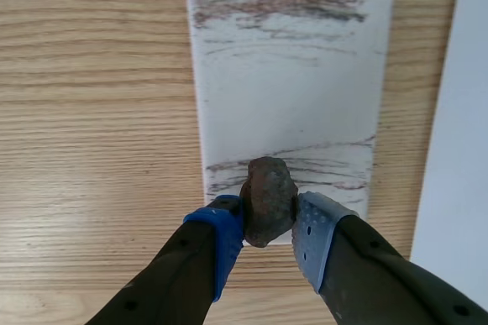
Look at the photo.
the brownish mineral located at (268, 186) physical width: 2.0 centimetres
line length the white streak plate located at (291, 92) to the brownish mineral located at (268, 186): 3.6 centimetres
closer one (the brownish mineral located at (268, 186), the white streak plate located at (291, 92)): The white streak plate
